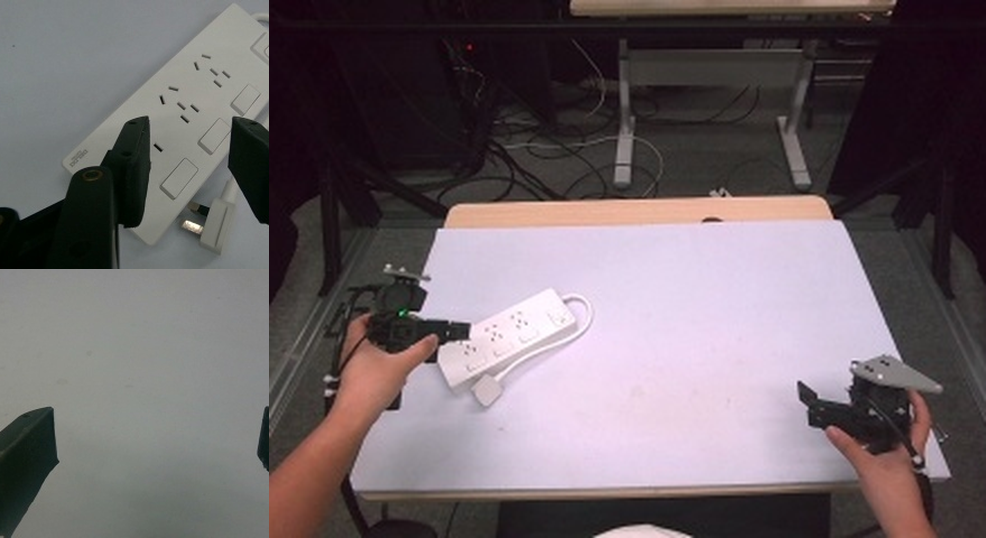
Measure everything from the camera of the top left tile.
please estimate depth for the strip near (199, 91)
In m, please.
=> Approximately 0.192 m.
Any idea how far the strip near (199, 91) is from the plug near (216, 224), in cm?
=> Around 10.2 cm.
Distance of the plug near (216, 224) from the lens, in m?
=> 0.158 m from the camera.
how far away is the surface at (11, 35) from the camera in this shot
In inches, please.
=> Around 8.9 in.
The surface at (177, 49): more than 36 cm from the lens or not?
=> no
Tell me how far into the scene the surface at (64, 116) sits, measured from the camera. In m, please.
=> That's 0.209 m.
